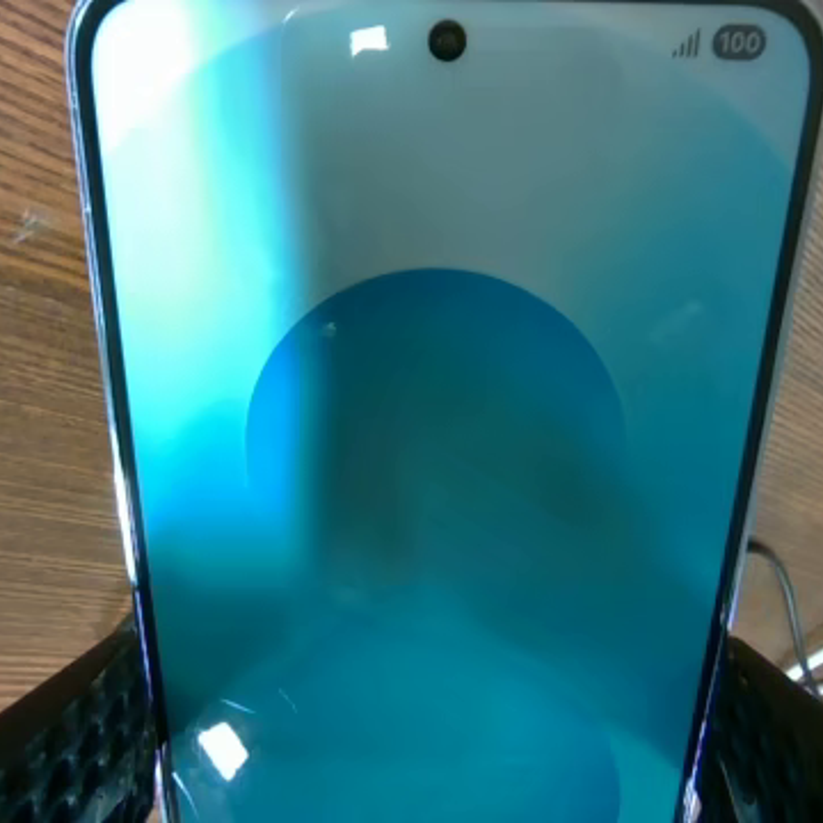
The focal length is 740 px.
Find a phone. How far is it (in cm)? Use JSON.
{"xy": [444, 206], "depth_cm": 6.9}
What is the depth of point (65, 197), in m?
0.125
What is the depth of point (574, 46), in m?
0.064
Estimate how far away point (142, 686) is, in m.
0.091
